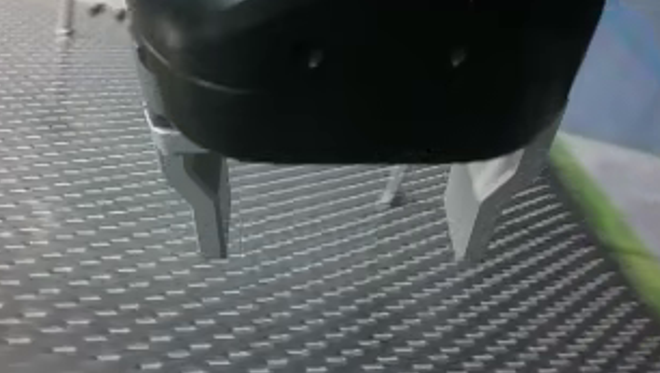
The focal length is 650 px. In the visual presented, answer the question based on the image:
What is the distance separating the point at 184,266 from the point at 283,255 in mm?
69

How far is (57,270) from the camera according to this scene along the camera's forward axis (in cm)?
33.7

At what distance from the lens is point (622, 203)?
703mm

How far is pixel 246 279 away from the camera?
37.8 cm

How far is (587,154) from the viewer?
843mm

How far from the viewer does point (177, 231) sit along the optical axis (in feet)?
1.327

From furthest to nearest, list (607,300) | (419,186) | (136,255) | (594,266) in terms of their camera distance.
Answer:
(419,186) → (594,266) → (607,300) → (136,255)

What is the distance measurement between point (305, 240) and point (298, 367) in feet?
0.426

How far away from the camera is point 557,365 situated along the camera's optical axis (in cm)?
39.0

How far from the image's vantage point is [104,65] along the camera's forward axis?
2.113 ft

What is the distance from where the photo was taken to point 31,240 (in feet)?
1.161

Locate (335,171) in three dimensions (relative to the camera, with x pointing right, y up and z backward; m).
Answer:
(0.005, 0.013, -0.563)

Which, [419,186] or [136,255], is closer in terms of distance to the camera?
[136,255]

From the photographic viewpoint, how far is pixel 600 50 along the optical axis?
3.927ft

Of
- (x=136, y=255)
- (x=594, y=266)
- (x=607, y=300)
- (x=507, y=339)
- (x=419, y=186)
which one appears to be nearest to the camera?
(x=136, y=255)

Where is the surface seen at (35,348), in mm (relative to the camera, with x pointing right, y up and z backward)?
(-131, -72, -283)

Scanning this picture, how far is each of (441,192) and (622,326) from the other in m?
0.186

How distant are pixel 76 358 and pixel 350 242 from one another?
0.216 meters

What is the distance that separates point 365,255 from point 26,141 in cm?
25.3

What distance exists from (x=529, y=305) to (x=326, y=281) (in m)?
0.144

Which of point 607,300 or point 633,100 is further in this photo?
point 633,100

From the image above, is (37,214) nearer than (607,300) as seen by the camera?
Yes

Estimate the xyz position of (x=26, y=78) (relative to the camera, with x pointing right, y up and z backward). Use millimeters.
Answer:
(-262, 93, -559)
